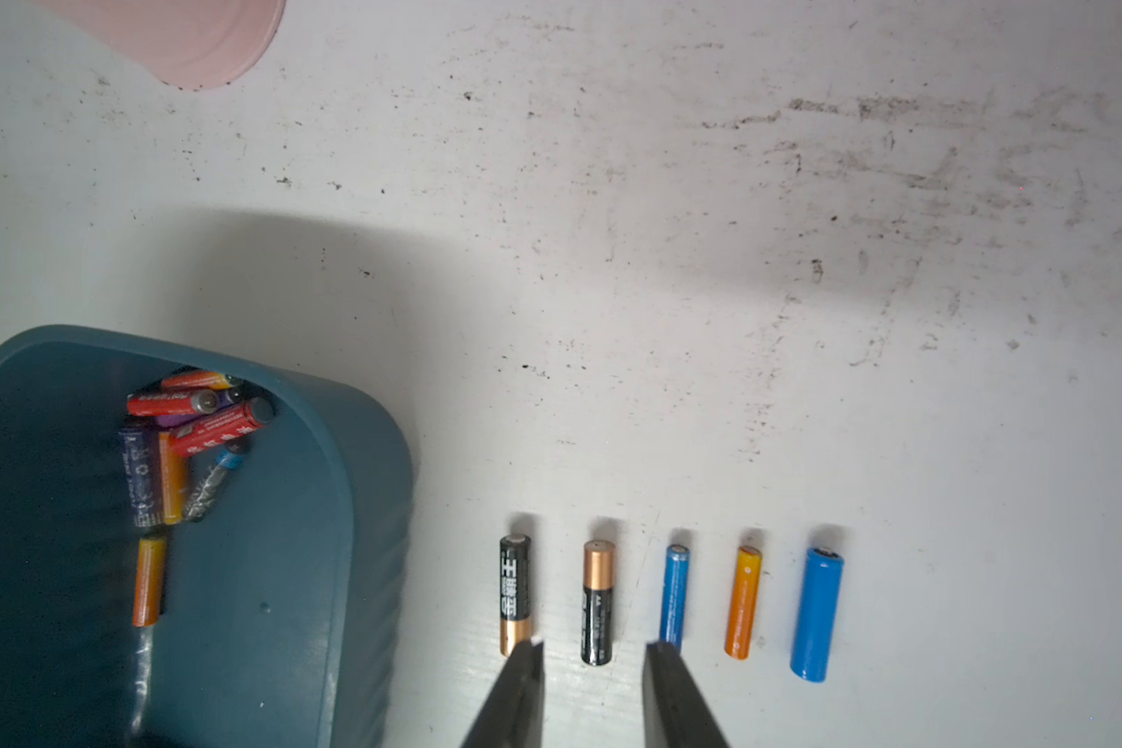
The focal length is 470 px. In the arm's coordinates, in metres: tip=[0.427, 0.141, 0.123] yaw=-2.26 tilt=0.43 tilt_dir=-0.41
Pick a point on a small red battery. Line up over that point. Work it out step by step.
Small red battery: at (242, 418)
Where the gripper would land: (615, 508)
Gap right in the image ≈ -0.172 m
Gap up in the image ≈ 0.036 m
Image right, in the arm's axes = (cos(yaw), sin(yaw)) = (cos(-2.26), sin(-2.26)) = (-0.636, -0.772)
Image up, in the arm's axes = (-sin(yaw), cos(yaw)) = (0.772, -0.636)
Move = gap right · image right + gap up · image up = -0.172 · (-0.636, -0.772) + 0.036 · (0.772, -0.636) = (0.137, 0.110) m
Target = tip + move = (0.427, 0.141) + (0.137, 0.110) = (0.564, 0.251) m
Length of the move = √(0.137² + 0.110²) = 0.176 m
Already lined up (within 0.02 m)? 0.176 ≥ 0.02, so no
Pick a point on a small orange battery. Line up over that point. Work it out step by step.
Small orange battery: at (749, 557)
Where the gripper would land: (615, 508)
Gap right in the image ≈ 0.056 m
Gap up in the image ≈ -0.015 m
Image right, in the arm's axes = (cos(yaw), sin(yaw)) = (cos(-2.26), sin(-2.26)) = (-0.636, -0.772)
Image up, in the arm's axes = (-sin(yaw), cos(yaw)) = (0.772, -0.636)
Move = gap right · image right + gap up · image up = 0.056 · (-0.636, -0.772) + (-0.015) · (0.772, -0.636) = (-0.047, -0.034) m
Target = tip + move = (0.427, 0.141) + (-0.047, -0.034) = (0.380, 0.107) m
Length of the move = √((-0.047)² + (-0.034)²) = 0.058 m
Already lined up (within 0.02 m)? 0.058 ≥ 0.02, so no
